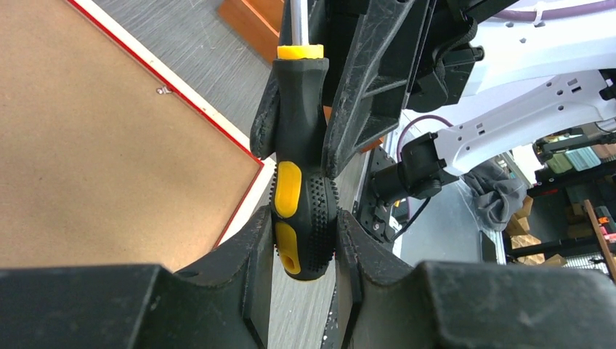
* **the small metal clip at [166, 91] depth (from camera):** 0.36 metres
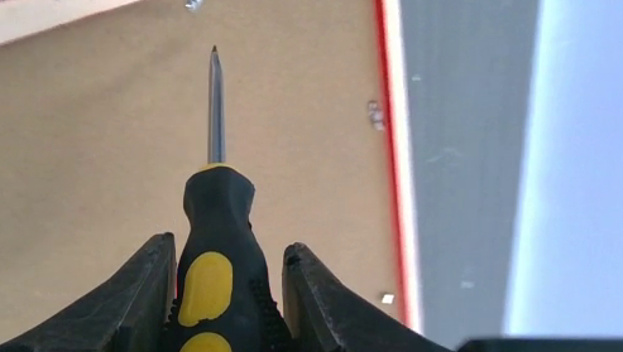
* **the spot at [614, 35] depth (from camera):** 0.55 metres
